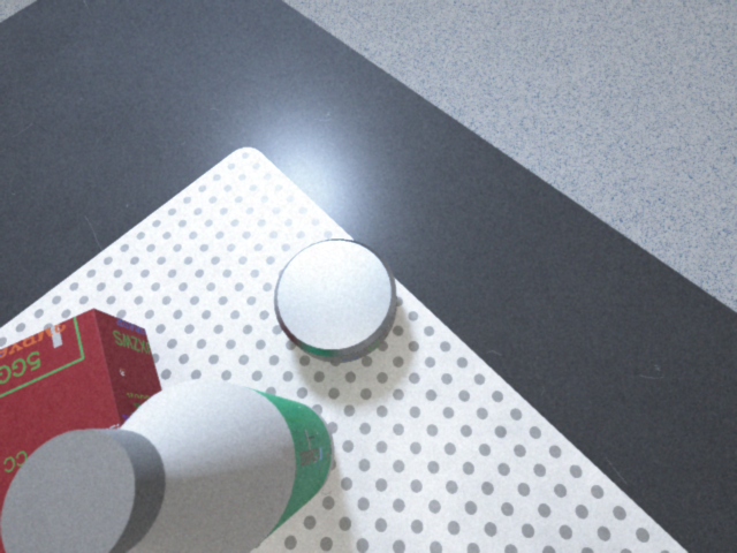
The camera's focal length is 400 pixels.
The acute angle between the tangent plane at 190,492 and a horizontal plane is 62 deg.
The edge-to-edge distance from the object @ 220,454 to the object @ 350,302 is 3.1 centimetres.
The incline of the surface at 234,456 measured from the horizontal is 62 deg.
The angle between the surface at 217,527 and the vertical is 28 deg.
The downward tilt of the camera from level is 69 deg.
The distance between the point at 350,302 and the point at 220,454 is 15.3 centimetres.
